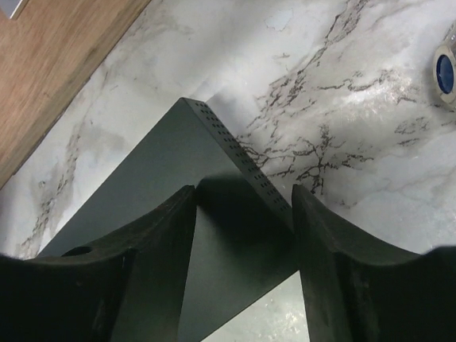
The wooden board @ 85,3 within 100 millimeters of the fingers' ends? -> no
